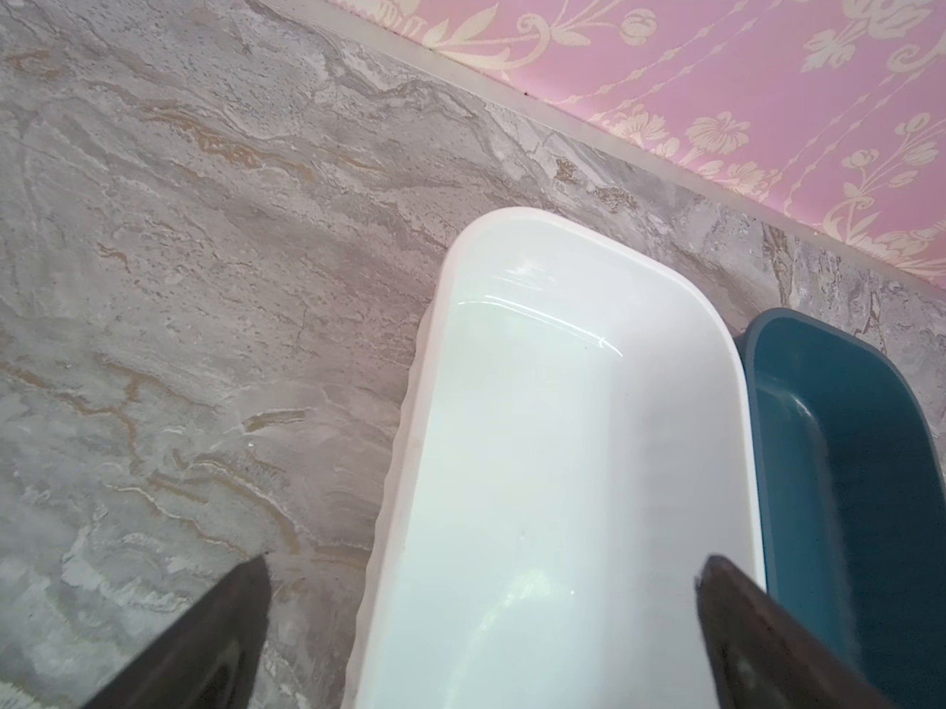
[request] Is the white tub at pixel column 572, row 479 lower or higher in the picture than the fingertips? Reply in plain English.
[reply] In the picture, the white tub at pixel column 572, row 479 appears higher than the fingertips.
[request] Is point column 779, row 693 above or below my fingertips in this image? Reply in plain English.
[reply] In the image, point column 779, row 693 is below the fingertips.
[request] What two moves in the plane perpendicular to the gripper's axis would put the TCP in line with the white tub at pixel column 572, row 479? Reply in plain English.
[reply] Go 5 cm right and 10 cm down.
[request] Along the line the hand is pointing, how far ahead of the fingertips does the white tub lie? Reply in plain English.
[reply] Roughly 12 cm.
